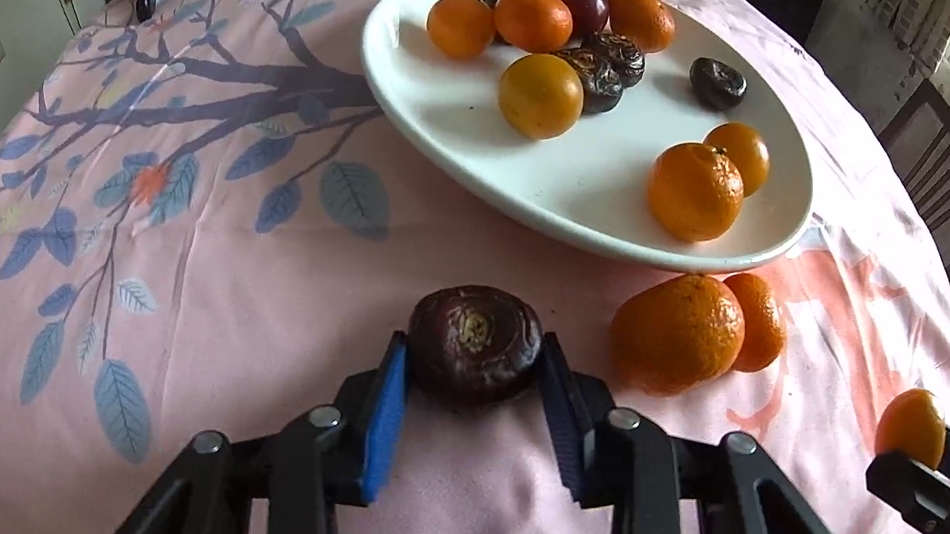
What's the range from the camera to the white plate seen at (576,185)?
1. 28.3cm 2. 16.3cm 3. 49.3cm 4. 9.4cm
2. 16.3cm
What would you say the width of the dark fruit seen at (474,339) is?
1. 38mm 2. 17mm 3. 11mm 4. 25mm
1. 38mm
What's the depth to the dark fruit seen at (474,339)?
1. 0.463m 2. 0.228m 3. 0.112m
3. 0.112m
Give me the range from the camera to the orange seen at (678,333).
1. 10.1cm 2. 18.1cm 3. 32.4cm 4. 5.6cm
1. 10.1cm
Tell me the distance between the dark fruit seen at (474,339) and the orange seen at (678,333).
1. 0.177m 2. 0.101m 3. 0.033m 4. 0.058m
4. 0.058m
